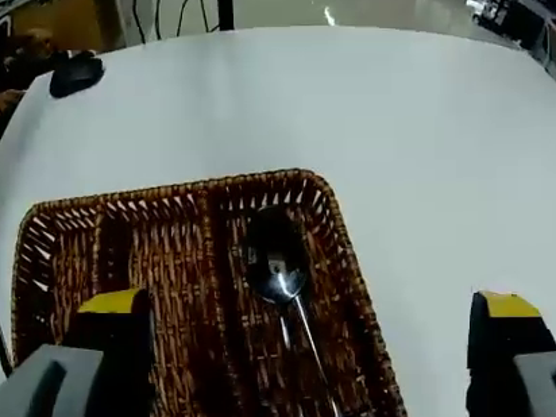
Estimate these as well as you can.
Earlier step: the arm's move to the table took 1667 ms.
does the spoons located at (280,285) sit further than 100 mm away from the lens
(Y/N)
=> Y
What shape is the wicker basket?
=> Rectangular with rounded corners
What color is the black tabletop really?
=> White
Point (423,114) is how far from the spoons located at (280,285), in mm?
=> 278 mm
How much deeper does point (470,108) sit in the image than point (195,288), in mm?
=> 126 mm
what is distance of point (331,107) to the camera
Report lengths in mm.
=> 308 mm
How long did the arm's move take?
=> 1667 ms
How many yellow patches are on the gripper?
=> There are two yellow patches.
